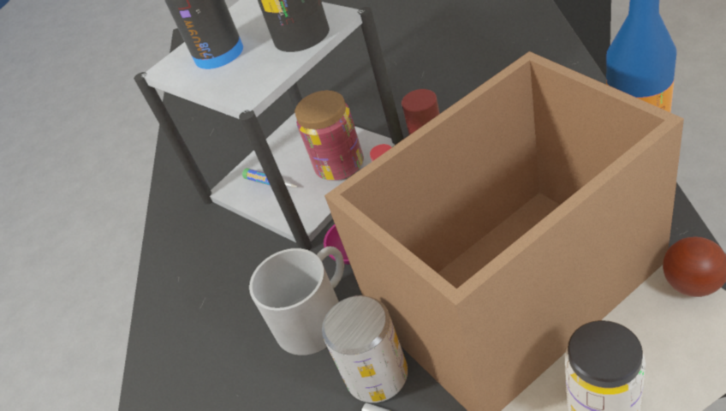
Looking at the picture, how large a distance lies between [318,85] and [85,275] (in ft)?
4.52

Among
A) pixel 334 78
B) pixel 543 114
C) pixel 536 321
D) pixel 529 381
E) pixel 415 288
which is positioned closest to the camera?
pixel 415 288

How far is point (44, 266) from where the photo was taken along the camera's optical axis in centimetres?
233.0

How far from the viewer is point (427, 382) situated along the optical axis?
0.78 m

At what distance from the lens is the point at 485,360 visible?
660 mm

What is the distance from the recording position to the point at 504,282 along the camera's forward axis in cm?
61.0

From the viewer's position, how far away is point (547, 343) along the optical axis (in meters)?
0.73

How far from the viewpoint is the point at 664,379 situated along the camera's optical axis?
72.1 centimetres

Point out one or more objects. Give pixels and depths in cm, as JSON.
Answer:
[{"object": "jar", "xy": [604, 368], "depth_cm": 62.9}, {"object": "can", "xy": [365, 348], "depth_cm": 70.5}]

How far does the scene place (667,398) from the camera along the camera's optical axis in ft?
2.32

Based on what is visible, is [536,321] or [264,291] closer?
[536,321]

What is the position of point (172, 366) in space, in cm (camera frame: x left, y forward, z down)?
(24.3, 88.2, 20.6)

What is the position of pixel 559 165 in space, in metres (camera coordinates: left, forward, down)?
(-0.245, 0.863, -0.050)

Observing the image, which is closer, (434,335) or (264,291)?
(434,335)

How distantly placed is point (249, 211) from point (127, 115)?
2043 mm

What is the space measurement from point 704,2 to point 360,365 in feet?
7.70

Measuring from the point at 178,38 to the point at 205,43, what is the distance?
0.67 meters

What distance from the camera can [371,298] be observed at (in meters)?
0.75
